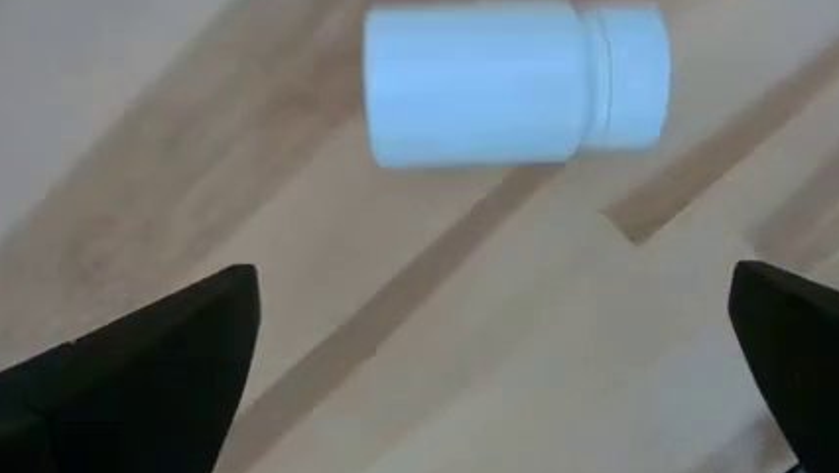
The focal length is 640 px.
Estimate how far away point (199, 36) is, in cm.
18.2
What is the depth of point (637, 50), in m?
0.151
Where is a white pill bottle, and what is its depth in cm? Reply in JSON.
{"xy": [511, 83], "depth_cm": 15.0}
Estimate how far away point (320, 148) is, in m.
0.190
